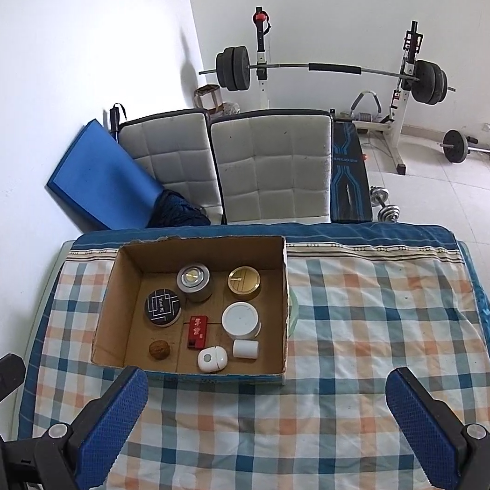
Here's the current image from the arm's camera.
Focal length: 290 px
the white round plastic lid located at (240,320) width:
7 centimetres.
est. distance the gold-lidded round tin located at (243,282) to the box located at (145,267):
23 centimetres.
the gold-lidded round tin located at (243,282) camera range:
56 centimetres.
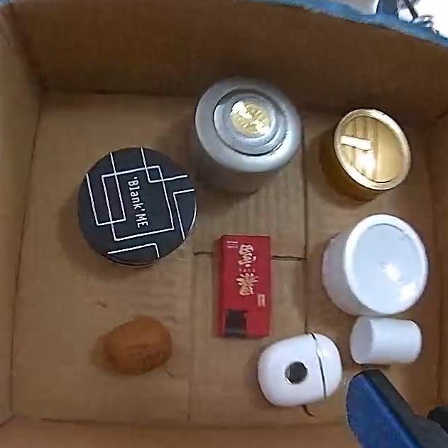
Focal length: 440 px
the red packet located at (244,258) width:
4 centimetres.
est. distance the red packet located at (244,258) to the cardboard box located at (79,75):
17 centimetres.
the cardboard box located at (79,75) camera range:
29 centimetres.
